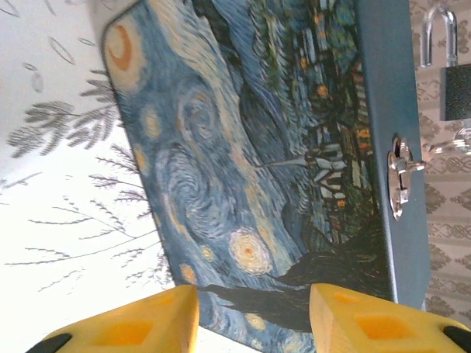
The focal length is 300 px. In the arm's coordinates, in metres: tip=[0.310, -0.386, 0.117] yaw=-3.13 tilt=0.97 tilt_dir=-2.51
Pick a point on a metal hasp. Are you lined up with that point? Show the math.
Metal hasp: pixel (402, 164)
Spot straight below the gripper: (112, 260)
Offset right in the picture ≈ 0.039 m
Offset up in the picture ≈ 0.042 m
Picture right, in the arm's axes = (cos(yaw), sin(yaw)) = (cos(-3.13), sin(-3.13)) = (-1.000, -0.012)
Picture up, in the arm's axes = (-sin(yaw), cos(yaw)) = (0.012, -1.000)
Move = offset right × picture right + offset up × picture up = 0.039 × (-1.000, -0.012) + 0.042 × (0.012, -1.000) = (-0.038, -0.042) m
Goal = tip + move = (0.310, -0.386) + (-0.038, -0.042) = (0.272, -0.428) m
Length of the move = √((-0.038)² + (-0.042)²) = 0.057 m
Lined up (within 0.02 m)? 0.057 ≥ 0.02, so no
